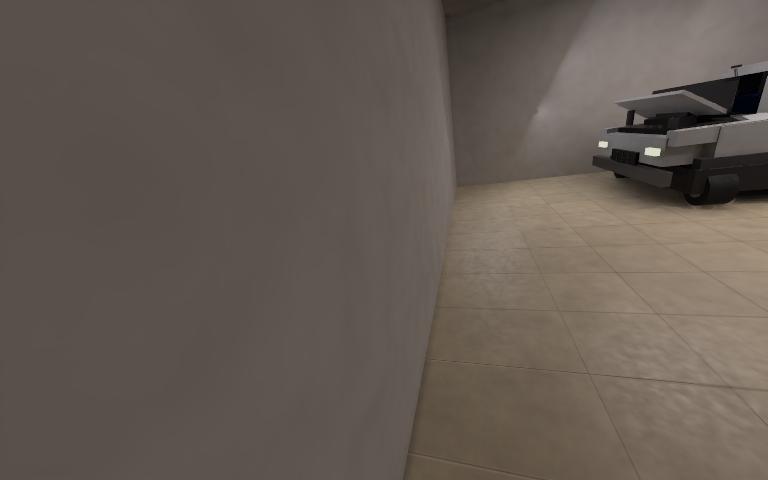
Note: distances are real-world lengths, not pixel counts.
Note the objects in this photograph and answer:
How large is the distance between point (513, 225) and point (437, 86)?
85.34 inches

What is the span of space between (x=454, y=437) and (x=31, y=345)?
159.0 centimetres

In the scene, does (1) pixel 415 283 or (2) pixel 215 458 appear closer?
(2) pixel 215 458

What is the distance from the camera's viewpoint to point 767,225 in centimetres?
275.4

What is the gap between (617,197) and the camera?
167.74 inches

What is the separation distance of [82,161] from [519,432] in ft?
5.803

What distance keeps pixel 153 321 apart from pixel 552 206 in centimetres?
507.7

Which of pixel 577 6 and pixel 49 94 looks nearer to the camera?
pixel 49 94

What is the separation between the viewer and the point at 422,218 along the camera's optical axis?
202.3 cm

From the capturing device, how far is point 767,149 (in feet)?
10.133

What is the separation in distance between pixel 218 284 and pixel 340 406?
515mm

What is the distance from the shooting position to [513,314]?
2.135m

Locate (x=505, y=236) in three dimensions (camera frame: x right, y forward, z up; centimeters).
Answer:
(160.4, 356.4, 4.6)

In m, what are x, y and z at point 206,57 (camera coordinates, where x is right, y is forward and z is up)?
(-0.261, 0.397, 0.268)

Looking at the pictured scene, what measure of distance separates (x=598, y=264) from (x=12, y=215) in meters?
3.362

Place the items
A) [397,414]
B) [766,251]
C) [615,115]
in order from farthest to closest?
[615,115], [766,251], [397,414]

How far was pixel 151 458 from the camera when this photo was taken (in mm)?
308

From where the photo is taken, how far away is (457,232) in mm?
3980

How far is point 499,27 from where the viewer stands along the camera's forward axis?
5513 millimetres

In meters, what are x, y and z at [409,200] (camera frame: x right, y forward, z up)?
(0.154, 1.633, 0.239)

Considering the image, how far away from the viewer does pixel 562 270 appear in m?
2.600

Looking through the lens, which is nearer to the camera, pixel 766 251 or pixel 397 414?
pixel 397 414

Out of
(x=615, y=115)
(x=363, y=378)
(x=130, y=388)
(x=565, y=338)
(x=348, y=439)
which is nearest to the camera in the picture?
(x=130, y=388)
